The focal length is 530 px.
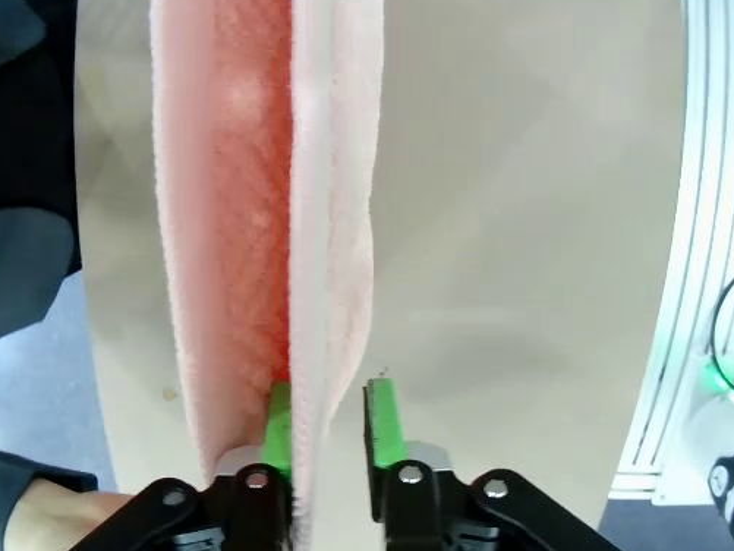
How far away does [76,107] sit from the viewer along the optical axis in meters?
0.481

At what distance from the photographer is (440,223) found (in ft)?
1.517

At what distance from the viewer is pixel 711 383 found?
60.5 centimetres

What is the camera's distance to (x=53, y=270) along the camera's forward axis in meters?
0.521

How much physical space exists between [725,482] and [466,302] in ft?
1.357

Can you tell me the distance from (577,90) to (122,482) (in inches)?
27.04

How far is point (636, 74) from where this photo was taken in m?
0.401

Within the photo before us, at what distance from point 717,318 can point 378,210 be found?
477mm

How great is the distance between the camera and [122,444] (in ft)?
1.927

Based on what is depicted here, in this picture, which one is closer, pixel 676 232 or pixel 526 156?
pixel 526 156

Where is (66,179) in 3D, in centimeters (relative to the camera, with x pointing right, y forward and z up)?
(-32.5, 50.6, 10.4)

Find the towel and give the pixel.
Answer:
[339, 202]

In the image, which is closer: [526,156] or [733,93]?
[526,156]

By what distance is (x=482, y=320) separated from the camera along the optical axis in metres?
0.480

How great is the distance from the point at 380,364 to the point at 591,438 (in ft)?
0.767

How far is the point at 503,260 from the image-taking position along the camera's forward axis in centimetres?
46.3

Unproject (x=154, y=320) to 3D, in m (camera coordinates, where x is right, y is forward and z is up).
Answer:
(-0.225, 0.532, -0.048)

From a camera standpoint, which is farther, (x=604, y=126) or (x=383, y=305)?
(x=383, y=305)
